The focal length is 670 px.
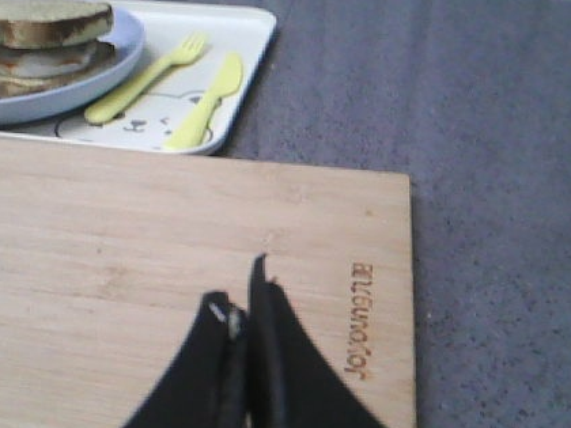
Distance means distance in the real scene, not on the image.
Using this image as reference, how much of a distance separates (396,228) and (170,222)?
12.0 centimetres

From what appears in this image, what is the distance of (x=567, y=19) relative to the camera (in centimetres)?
64.5

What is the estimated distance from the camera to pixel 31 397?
0.271m

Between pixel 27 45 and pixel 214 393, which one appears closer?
pixel 214 393

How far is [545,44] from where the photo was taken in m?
0.601

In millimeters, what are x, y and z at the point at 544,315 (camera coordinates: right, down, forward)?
(123, 48, 339)

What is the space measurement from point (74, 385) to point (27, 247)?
96 mm

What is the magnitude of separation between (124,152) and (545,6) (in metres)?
0.472

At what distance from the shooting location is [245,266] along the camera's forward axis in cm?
33.5

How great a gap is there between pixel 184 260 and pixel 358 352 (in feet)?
0.323

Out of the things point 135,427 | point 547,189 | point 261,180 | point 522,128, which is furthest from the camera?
point 522,128

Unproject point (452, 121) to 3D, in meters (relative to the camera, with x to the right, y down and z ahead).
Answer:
(0.119, -0.067, 0.488)

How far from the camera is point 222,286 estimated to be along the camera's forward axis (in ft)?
1.060

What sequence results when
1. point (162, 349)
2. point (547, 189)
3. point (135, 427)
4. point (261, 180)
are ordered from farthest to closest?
point (547, 189)
point (261, 180)
point (162, 349)
point (135, 427)

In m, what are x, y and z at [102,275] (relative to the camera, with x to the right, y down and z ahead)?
(-0.090, 0.030, 0.326)

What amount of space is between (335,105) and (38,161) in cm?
22.1

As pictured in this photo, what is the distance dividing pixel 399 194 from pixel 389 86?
0.173 metres

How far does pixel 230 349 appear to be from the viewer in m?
0.093

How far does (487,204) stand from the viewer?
0.409 m

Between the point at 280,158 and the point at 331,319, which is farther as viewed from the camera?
the point at 280,158

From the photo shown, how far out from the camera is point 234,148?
453mm

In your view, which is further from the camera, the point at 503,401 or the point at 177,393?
the point at 503,401

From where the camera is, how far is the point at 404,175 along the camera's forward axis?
40.1 cm
